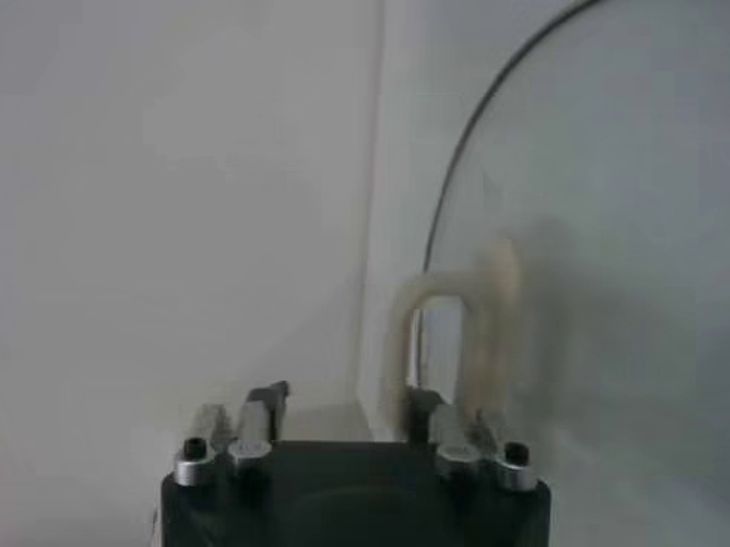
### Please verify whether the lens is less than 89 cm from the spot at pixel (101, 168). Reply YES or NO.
YES

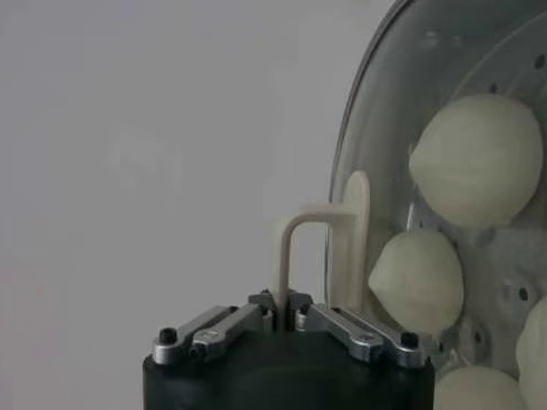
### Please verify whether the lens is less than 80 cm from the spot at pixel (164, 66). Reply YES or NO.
YES

